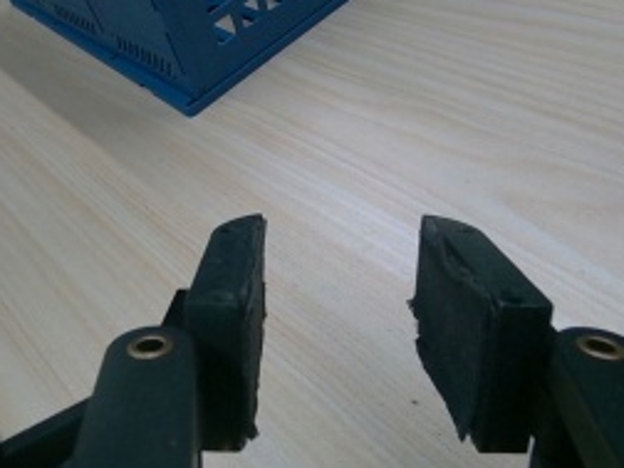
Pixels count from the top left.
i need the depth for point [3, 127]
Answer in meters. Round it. About 0.30 m
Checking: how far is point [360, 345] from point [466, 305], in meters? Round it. About 0.11 m
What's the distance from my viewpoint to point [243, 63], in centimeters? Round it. About 29 cm
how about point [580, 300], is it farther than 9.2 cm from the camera Yes
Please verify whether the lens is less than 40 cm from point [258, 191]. Yes
